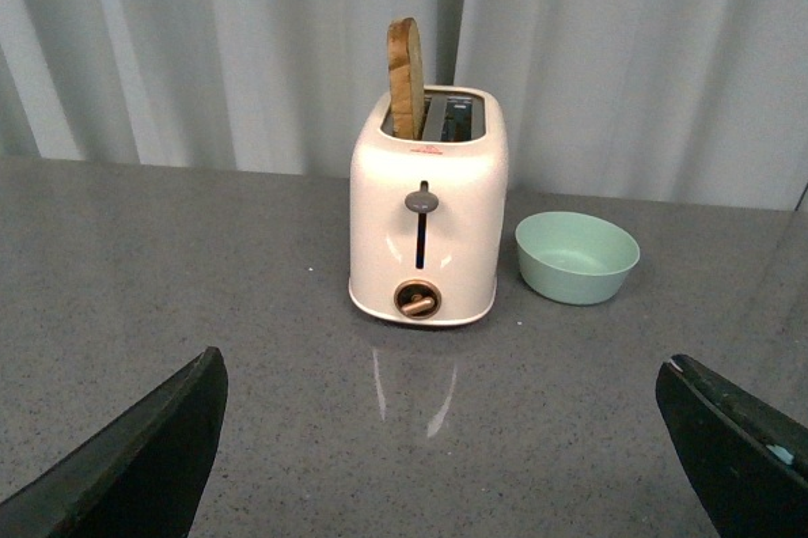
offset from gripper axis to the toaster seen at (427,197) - Right: 19 millimetres; down: 90 millimetres.
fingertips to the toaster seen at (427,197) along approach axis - 283 millimetres.
